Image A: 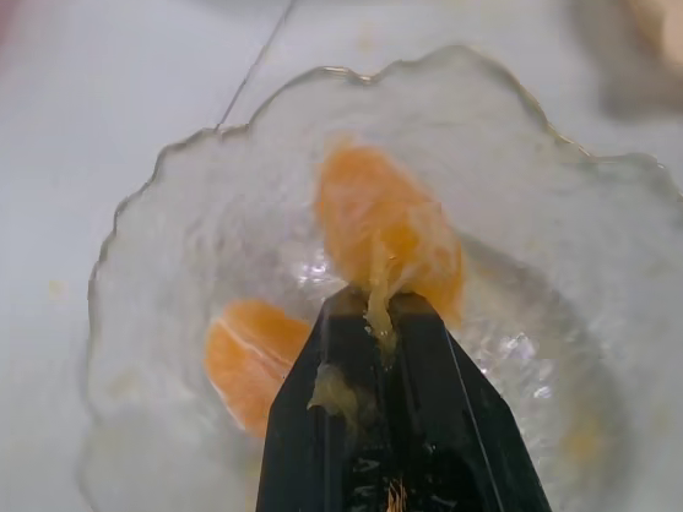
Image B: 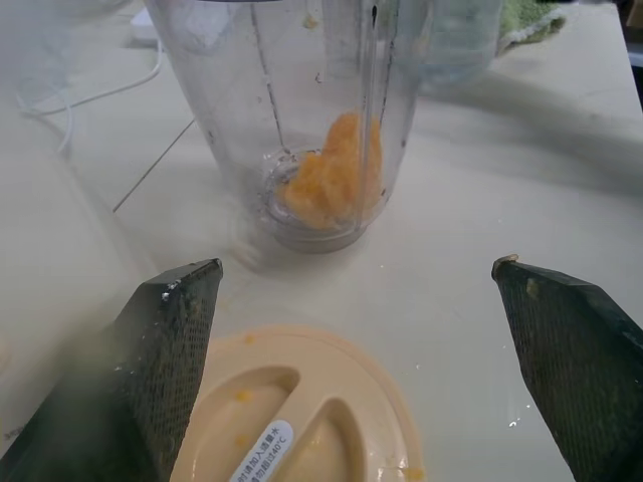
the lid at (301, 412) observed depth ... 17.2 cm.
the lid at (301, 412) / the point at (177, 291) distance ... 12.1 cm.
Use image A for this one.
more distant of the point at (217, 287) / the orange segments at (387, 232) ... The point at (217, 287).
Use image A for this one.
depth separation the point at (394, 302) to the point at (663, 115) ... 8.7 cm.
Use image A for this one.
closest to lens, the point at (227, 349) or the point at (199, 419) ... The point at (227, 349).
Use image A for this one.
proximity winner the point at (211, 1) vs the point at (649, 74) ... The point at (649, 74).
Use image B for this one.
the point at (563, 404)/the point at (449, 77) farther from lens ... The point at (449, 77).
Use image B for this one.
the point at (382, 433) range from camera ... 17.0 cm.
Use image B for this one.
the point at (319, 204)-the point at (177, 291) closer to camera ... The point at (177, 291).
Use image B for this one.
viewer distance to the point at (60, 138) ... 35.9 cm.
